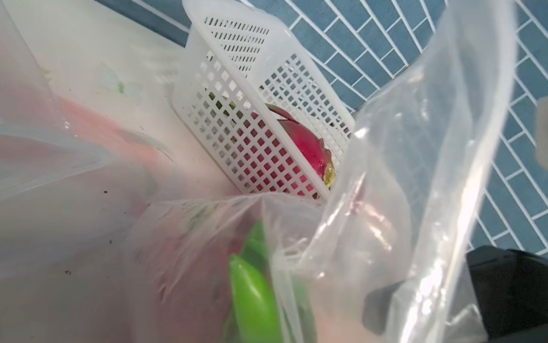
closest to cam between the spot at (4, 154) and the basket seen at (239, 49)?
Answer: The spot at (4, 154)
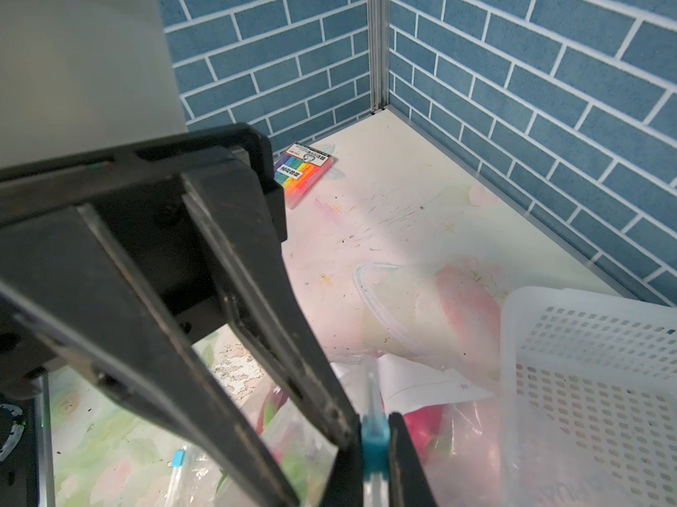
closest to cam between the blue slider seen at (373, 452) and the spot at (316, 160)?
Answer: The blue slider seen at (373, 452)
